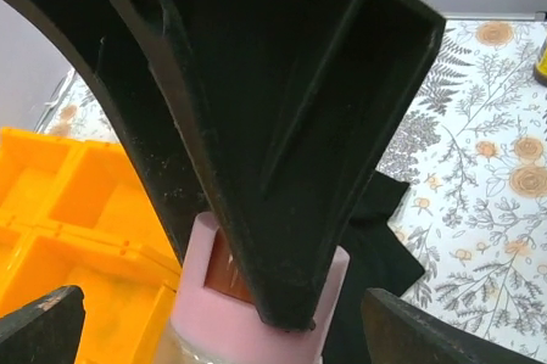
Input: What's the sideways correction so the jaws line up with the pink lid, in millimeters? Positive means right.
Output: +1
